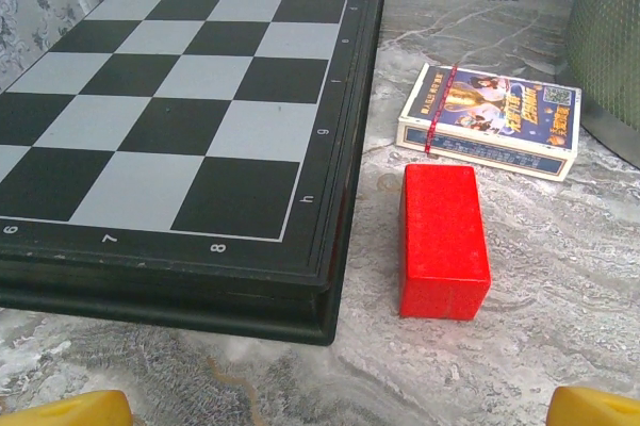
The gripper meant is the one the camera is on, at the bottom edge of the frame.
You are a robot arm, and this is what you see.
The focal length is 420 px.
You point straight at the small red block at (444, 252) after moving 4cm to the right and 1cm up.
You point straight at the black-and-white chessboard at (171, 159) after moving 7cm to the left and 3cm up.
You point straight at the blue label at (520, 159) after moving 9cm to the right and 3cm up.
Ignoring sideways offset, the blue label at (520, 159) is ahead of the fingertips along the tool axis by 14cm.
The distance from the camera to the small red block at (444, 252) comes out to 15cm.
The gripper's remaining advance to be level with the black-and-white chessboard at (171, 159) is 10cm.
